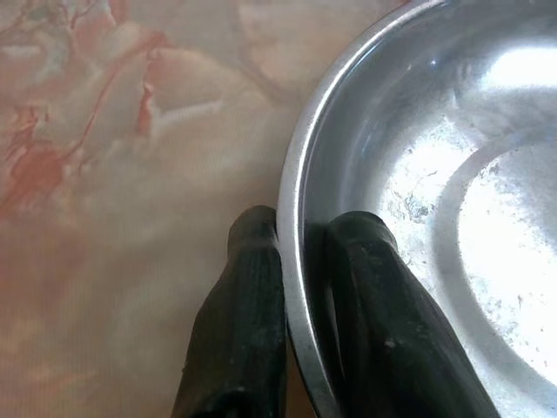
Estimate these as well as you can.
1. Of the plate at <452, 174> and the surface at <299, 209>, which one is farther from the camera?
plate at <452, 174>
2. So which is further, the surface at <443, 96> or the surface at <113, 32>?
surface at <113, 32>
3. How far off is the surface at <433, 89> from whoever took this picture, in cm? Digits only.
12.4
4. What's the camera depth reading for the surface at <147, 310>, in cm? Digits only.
11.9
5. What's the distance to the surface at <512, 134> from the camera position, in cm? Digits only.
12.5
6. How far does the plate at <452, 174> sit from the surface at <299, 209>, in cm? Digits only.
6.6
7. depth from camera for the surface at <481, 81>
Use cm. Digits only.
12.6
